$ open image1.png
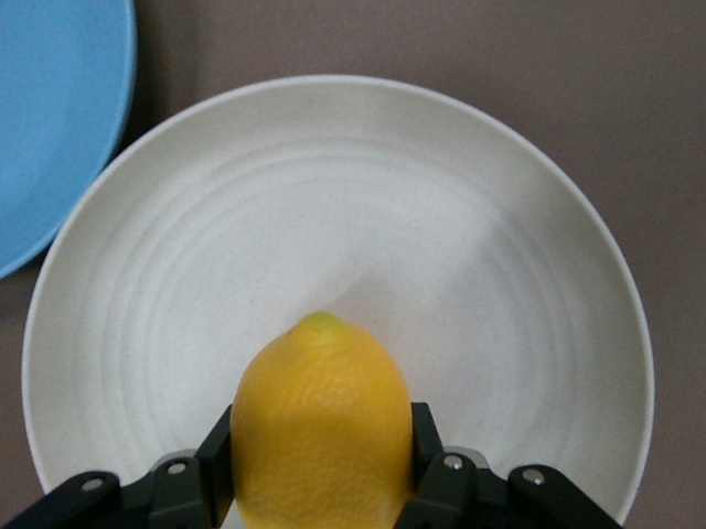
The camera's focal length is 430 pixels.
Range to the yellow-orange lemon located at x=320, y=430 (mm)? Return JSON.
{"answer_mm": 129}
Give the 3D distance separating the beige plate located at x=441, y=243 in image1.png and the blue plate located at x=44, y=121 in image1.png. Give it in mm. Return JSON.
{"answer_mm": 160}
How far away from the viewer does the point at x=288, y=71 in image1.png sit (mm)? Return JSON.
{"answer_mm": 170}
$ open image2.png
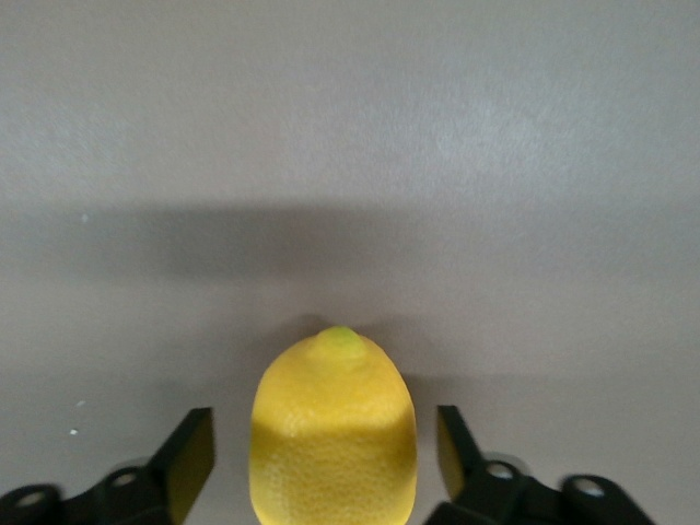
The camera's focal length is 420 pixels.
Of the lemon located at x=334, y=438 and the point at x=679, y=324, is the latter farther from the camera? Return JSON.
{"answer": true}
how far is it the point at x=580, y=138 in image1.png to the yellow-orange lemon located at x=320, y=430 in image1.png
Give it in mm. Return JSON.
{"answer_mm": 151}
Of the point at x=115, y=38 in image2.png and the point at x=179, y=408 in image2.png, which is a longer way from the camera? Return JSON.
{"answer": "point at x=179, y=408 in image2.png"}
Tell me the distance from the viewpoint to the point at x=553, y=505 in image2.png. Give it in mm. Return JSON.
{"answer_mm": 100}
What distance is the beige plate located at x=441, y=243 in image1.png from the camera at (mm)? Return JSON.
{"answer_mm": 159}
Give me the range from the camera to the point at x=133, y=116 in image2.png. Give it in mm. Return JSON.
{"answer_mm": 170}
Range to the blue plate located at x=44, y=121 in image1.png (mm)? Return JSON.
{"answer_mm": 164}
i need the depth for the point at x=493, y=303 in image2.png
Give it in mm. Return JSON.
{"answer_mm": 180}
